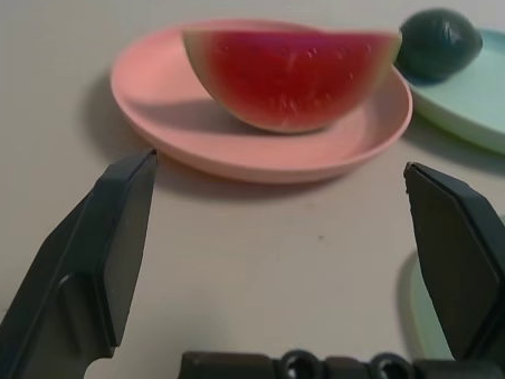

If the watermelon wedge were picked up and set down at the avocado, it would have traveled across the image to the right.
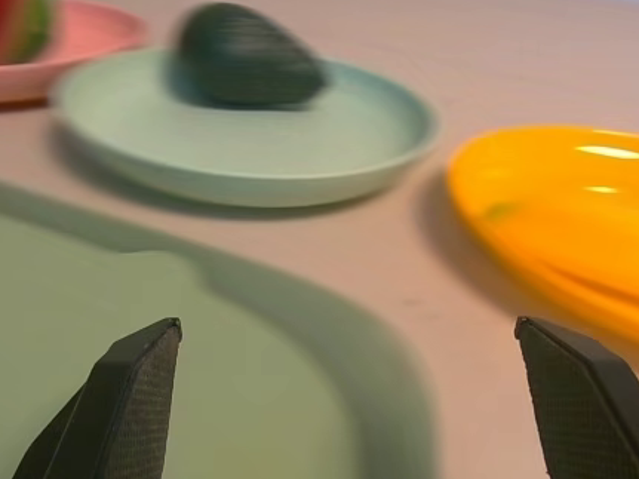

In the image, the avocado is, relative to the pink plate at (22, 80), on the right.
